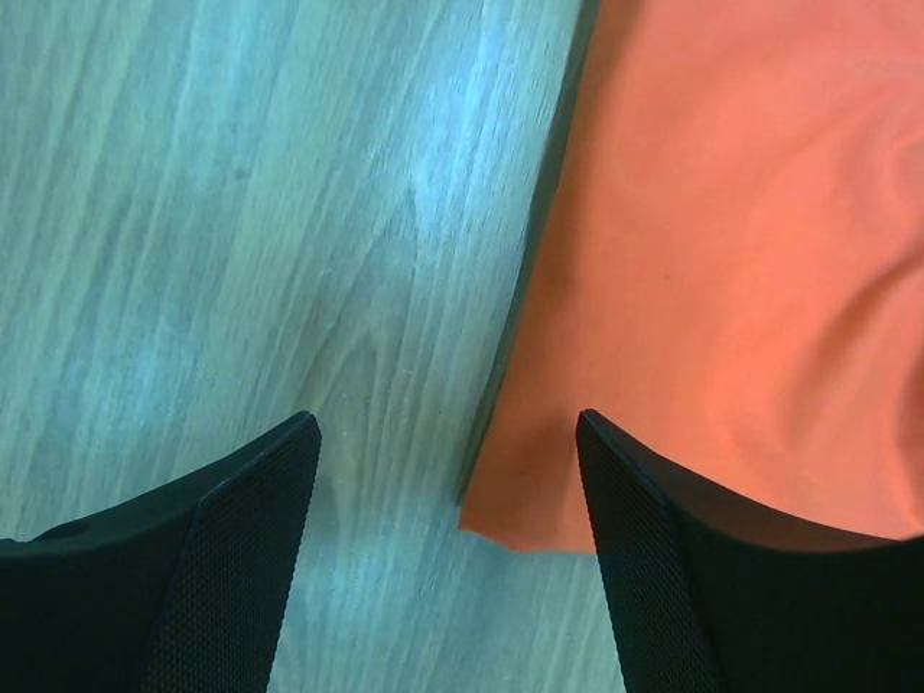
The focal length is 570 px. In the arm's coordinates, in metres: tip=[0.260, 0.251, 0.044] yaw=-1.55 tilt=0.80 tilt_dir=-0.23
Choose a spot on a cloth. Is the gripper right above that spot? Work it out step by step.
Cloth: pixel (726, 288)
Where the gripper would land: (426, 404)
Error right in the image ≈ 0.090 m
Error up in the image ≈ 0.034 m
Image right, in the arm's axes = (cos(yaw), sin(yaw)) = (cos(-1.55), sin(-1.55)) = (0.021, -1.000)
Image up, in the arm's axes = (-sin(yaw), cos(yaw)) = (1.000, 0.021)
Move = error right × image right + error up × image up = 0.090 × (0.021, -1.000) + 0.034 × (1.000, 0.021) = (0.036, -0.089) m
Goal = tip + move = (0.260, 0.251) + (0.036, -0.089) = (0.296, 0.162) m
Distance to move = √(0.036² + (-0.089)²) = 0.096 m
Lined up (within 0.02 m)? 0.096 ≥ 0.02, so no
